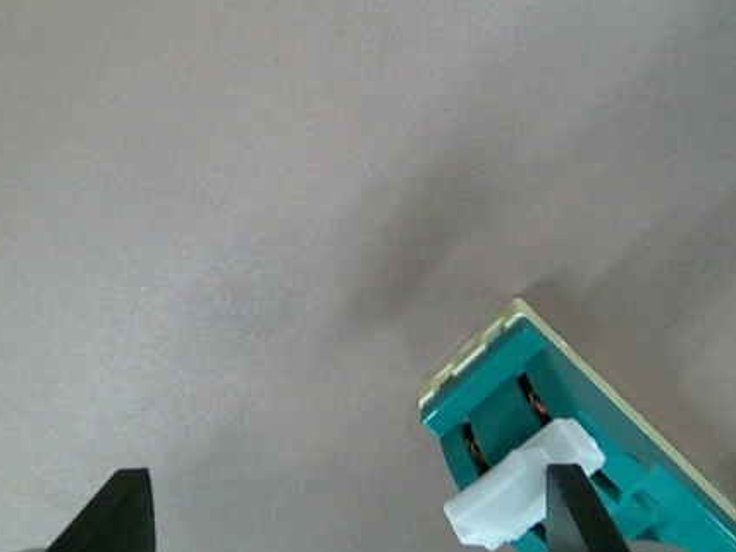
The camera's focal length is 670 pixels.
Of point (x=406, y=207) and the switch at (x=528, y=478), which sits deeper in the scene?

point (x=406, y=207)

how far away is point (x=250, y=217) from the switch at (x=528, y=478)
In centimetres, please.

about 11.5 centimetres

Point (x=250, y=217) is how far from the camera in centimetres?

about 21.6 centimetres

Depth to point (x=346, y=219), please. In centimetres, please.

about 21.1 centimetres

Point (x=365, y=241) — depth in centimetres?

about 21.2 centimetres

the depth at point (x=109, y=121) in centimetres?

about 21.4 centimetres

How far away from the viewer does point (x=563, y=238) sit in centimetres?

about 20.3 centimetres

